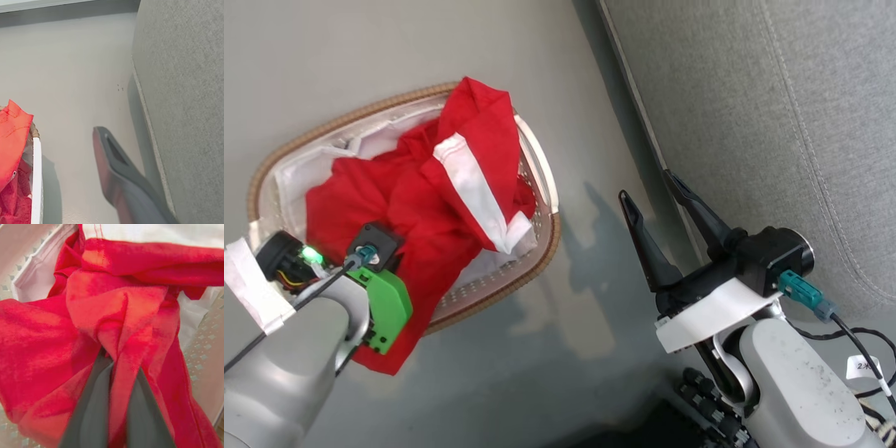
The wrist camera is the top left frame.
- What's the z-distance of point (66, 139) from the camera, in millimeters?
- 461 millimeters
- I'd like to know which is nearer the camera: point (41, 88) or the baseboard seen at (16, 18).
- point (41, 88)
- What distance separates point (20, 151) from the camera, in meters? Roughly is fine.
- 0.26 meters
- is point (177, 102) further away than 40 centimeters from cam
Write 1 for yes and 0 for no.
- 0
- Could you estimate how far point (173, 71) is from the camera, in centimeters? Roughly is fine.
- 27 centimeters
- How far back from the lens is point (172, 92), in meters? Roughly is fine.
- 0.27 meters
